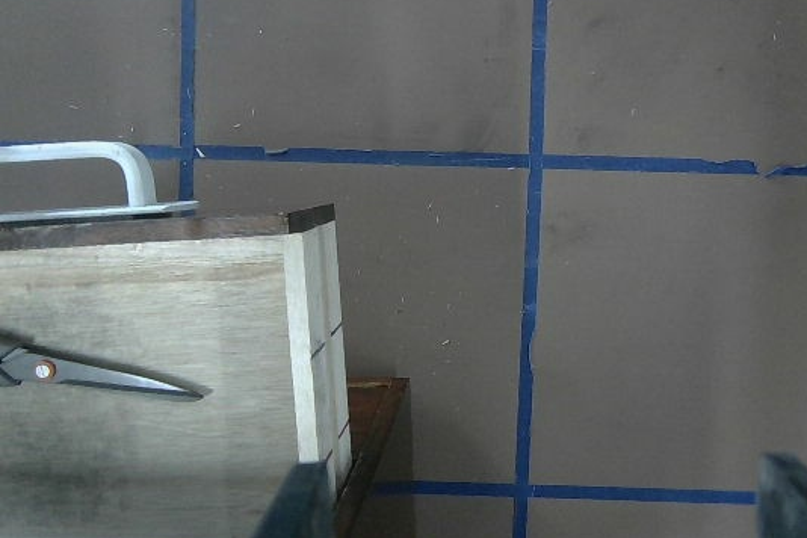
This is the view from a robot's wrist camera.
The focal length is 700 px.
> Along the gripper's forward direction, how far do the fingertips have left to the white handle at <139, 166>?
11.4 in
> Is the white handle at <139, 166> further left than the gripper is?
yes
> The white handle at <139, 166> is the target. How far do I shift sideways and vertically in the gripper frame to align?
left: 9.2 in, up: 2.4 in
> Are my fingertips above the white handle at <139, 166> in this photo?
no
